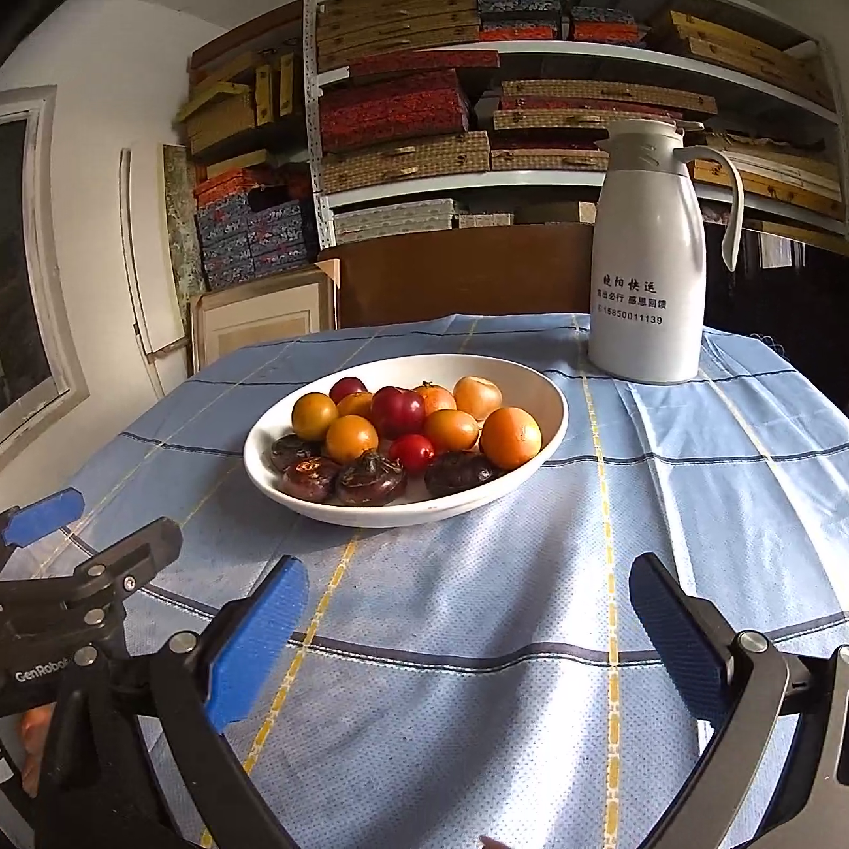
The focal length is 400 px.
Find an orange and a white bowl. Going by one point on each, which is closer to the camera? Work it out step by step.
Orange: pixel (512, 440), depth ~ 23.9 cm
White bowl: pixel (524, 387), depth ~ 35.7 cm
Depths: 23.9 < 35.7
Closer to the camera: orange
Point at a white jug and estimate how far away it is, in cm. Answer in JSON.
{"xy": [647, 257], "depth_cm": 34.8}
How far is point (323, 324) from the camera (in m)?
1.184
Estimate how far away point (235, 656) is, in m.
0.060
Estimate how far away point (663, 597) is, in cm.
8.4
